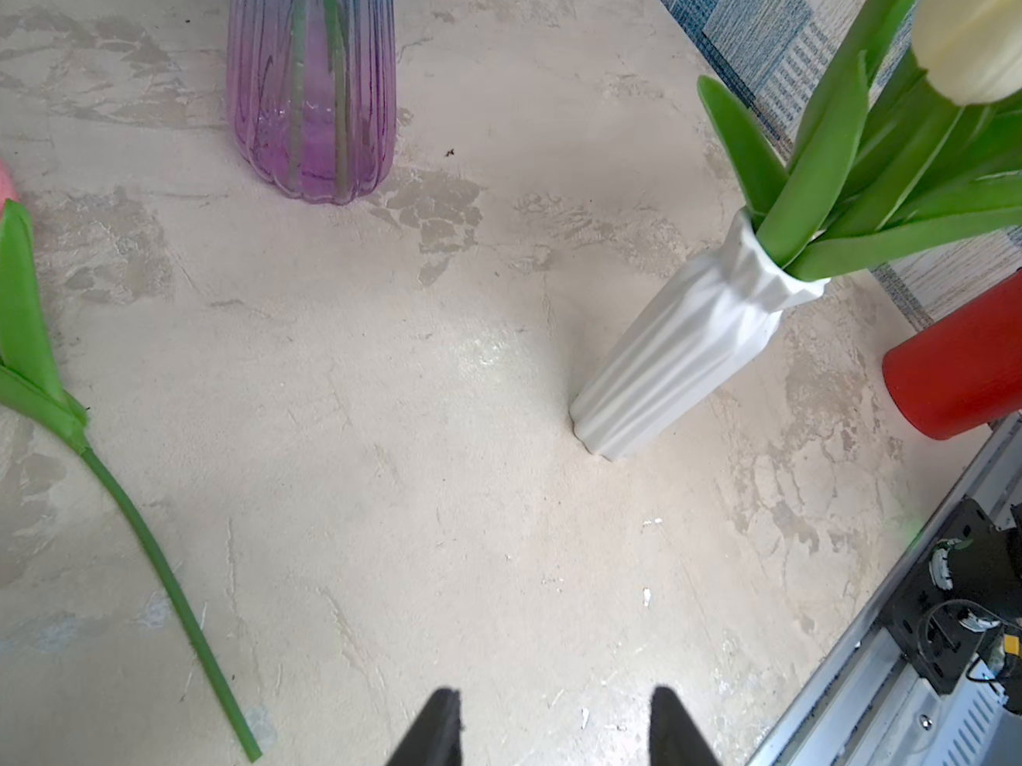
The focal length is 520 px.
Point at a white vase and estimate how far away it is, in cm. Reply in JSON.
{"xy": [710, 320], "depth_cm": 25.2}
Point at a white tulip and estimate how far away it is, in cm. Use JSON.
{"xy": [999, 23], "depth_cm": 12.5}
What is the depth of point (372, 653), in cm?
26.9
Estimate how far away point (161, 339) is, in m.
0.293
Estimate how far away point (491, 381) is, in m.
0.365
